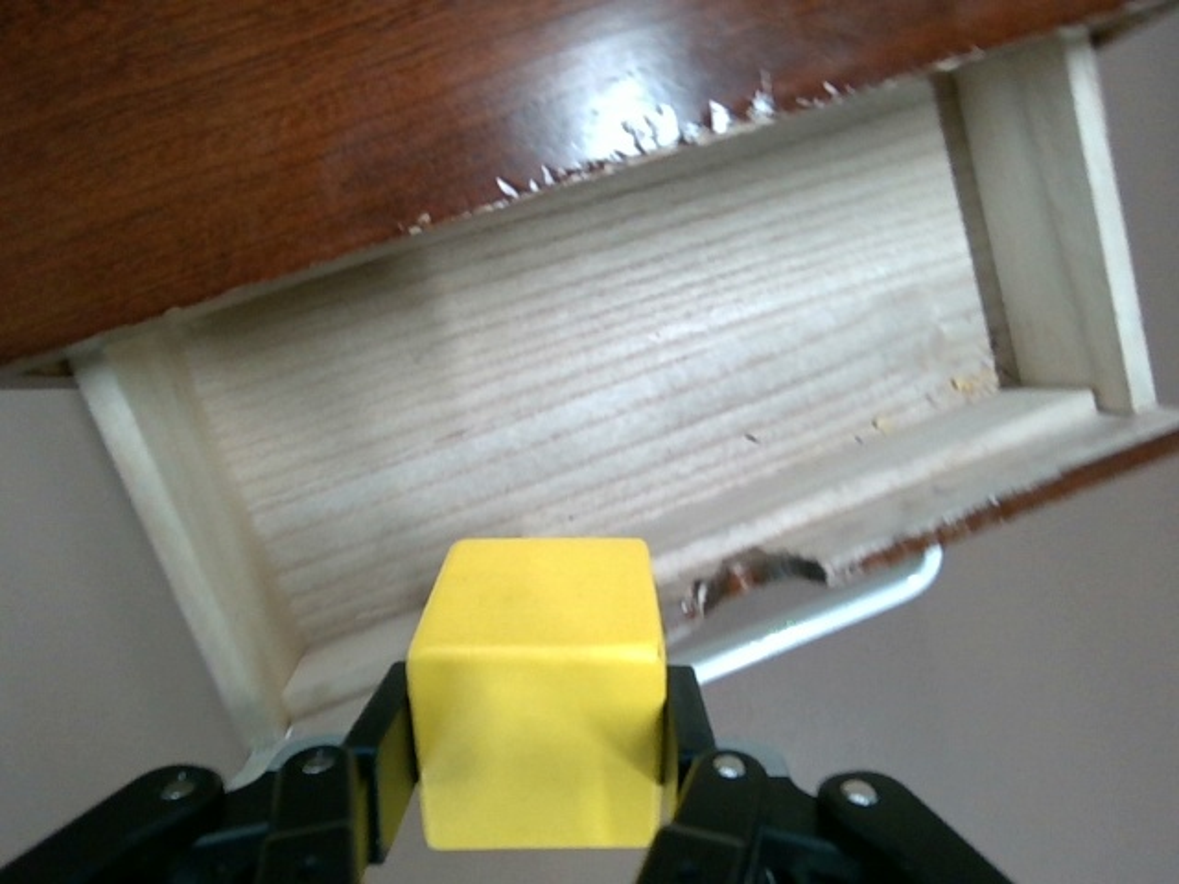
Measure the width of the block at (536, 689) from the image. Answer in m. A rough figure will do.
0.05 metres or so.
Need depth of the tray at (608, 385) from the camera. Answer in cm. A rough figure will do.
About 27 centimetres.
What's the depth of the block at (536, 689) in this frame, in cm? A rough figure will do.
I'd say 13 centimetres.
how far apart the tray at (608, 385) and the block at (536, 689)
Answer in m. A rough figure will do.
0.15 metres or so.
